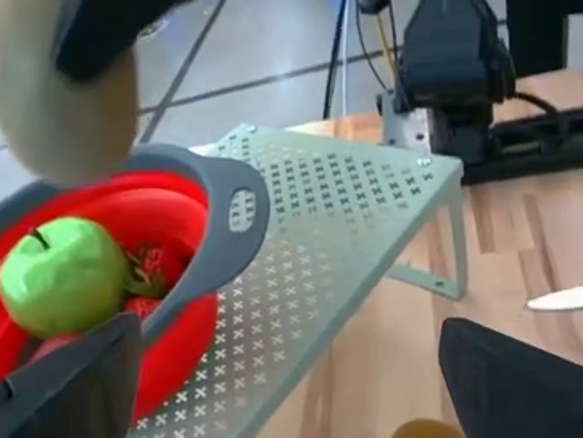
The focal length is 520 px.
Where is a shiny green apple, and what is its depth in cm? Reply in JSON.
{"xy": [62, 276], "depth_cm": 28.7}
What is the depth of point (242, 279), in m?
0.331
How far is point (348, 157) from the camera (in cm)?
38.5
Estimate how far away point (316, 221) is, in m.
0.345
